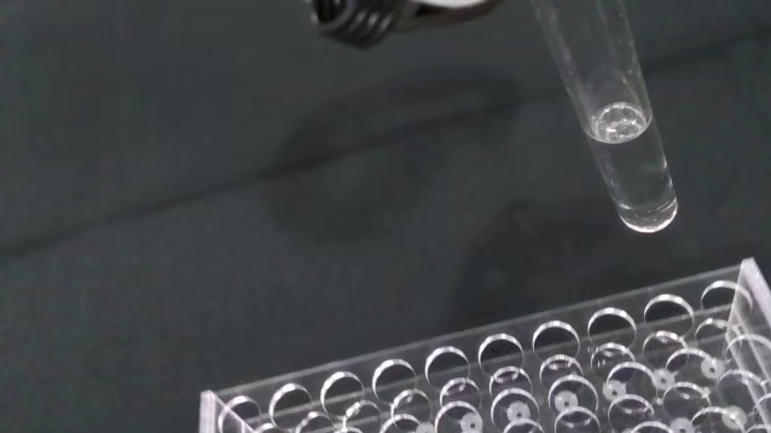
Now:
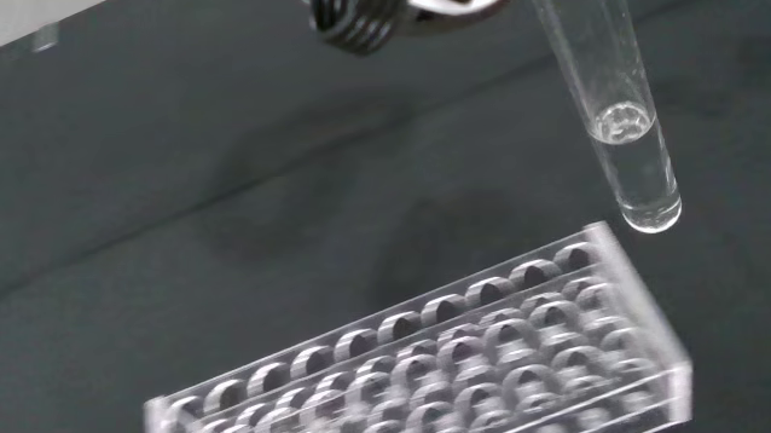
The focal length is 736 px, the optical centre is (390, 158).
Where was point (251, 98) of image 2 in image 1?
[335, 63]
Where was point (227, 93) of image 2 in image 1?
[309, 54]
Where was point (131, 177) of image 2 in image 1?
[198, 131]
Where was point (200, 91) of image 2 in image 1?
[280, 48]
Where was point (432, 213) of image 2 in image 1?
[529, 219]
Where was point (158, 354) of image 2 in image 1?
[211, 332]
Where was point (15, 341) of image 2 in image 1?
[58, 293]
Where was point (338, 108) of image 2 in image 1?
[431, 86]
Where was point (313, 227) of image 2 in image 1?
[392, 216]
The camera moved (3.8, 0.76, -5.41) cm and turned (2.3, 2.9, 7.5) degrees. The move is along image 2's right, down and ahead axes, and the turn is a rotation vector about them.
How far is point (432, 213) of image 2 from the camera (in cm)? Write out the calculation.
Same point in image 1: (529, 219)
Lens distortion: small
Without the rotation = (529, 219) rotated by (-2.3, -2.9, -7.5) degrees = (500, 232)
Parallax in x = 500 - 432 = 68 px
Pixels from centre = 500 - 390 = 110 px
Depth = (focal length × move right - pixels from centre × move ahead) / parallax = (736 × 3.8 - 110 × (-5.41)) / 68 = (2796.8 - (-595.1)) / 68 = 3391.9 / 68 = 49.9 cm
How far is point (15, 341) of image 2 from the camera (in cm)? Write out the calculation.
Same point in image 1: (58, 293)
Lens distortion: small
Without the rotation = (58, 293) rotated by (-2.3, -2.9, -7.5) degrees = (32, 374)
Parallax in y = 374 - 341 = 33 px
Pixels from centre = 374 - 158 = 216 px
Depth = (focal length × move down - pixels from centre × move ahead) / parallax = (736 × 0.76 - 216 × (-5.41)) / 33 = (559.36 - (-1168.56)) / 33 = 1727.92 / 33 = 52.4 cm
